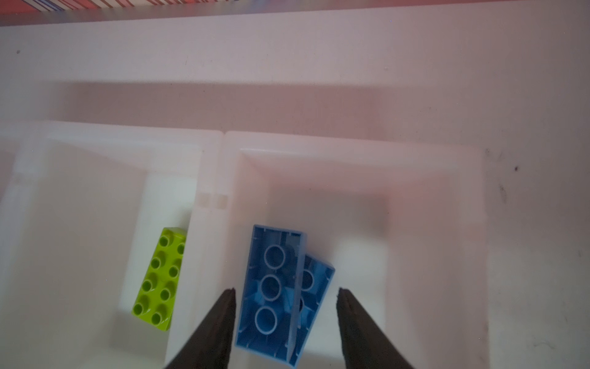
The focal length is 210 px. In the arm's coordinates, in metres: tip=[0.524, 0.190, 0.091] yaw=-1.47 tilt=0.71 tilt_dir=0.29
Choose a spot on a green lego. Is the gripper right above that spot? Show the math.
Green lego: pixel (156, 295)
Where the gripper would land: (288, 287)
Error right in the image: about -0.103 m
Error up in the image: about -0.013 m
Image right, in the arm's axes = (cos(yaw), sin(yaw)) = (cos(-1.47), sin(-1.47)) = (0.101, -0.995)
Image up, in the arm's axes = (-sin(yaw), cos(yaw)) = (0.995, 0.101)
Move = error right * image right + error up * image up = -0.103 * (0.101, -0.995) + (-0.013) * (0.995, 0.101) = (-0.023, 0.101) m
New position = tip + move = (0.524, 0.190) + (-0.023, 0.101) = (0.501, 0.291) m
Distance to move = sqrt((-0.023)^2 + 0.101^2) = 0.104 m
Lined up (within 0.02 m)? 0.104 >= 0.02, so no
